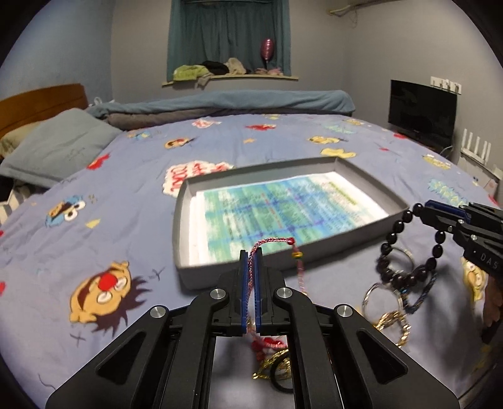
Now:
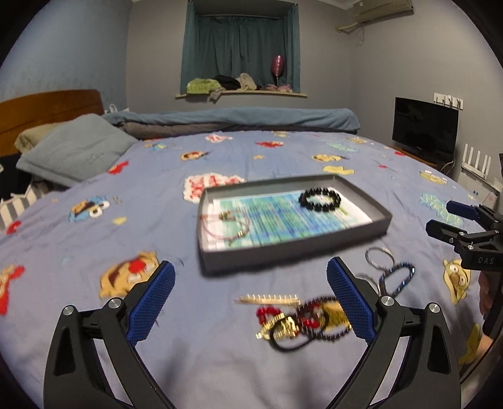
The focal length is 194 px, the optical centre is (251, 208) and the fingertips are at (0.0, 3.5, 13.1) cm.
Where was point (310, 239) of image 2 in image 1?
[316, 242]
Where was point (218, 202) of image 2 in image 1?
[202, 194]
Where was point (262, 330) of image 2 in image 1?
[260, 369]
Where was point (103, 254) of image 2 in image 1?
[75, 266]
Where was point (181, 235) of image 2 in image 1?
[158, 238]
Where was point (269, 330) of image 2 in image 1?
[269, 369]
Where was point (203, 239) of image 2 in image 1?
[181, 245]
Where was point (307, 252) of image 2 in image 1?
[313, 257]
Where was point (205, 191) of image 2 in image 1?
[186, 182]
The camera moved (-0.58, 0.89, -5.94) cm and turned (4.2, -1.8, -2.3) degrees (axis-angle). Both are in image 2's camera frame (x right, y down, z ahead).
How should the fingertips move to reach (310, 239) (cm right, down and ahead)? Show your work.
Same point in image 1: (316, 242)
Lens distortion: small
With the camera's turn undone = (316, 242) rotated by (-4.2, 1.8, 2.3) degrees = (322, 260)
Parallax in y = 260 − 239 = 21 px
Pixels from centre = 260 − 208 = 52 px
Depth = (focal length × move down − pixels from centre × move ahead) ÷ parallax = (194 × 0.89 − 52 × (-5.94)) ÷ 21 = (172.66 − (-308.88)) ÷ 21 = 481.54 ÷ 21 = 22.9 cm
Right of the camera ≈ 7.2 cm
Down from the camera ≈ 3.9 cm
From the fingertips = (right, down, depth) − fingertips = (7.2, 3.9, 22.9) − (0.0, 3.5, 13.1) = (7.2, 0.4, 9.8) cm
Between the fingers? no
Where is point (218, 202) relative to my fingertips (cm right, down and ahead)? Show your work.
Same point in image 1: (202, 194)
Lens distortion: small
With the camera's turn undone = (202, 194) rotated by (-4.2, 1.8, 2.3) degrees = (209, 206)
Parallax in x = 209 − 218 = -9 px, too small to triangulate
Depth by eye ≈ 37.7 cm
Right of the camera = (x − centre x) × depth ÷ focal length = (218 − 251) × 37.7 ÷ 194 = -6.4 cm
Down from the camera = (y − centre y) × depth ÷ focal length = (202 − 208) × 37.7 ÷ 194 = -1.2 cm
From the fingertips = (right, down, depth) − fingertips = (-6.4, -1.2, 37.7) − (0.0, 3.5, 13.1) = (-6.4, -4.7, 24.6) cm
Between the fingers? no
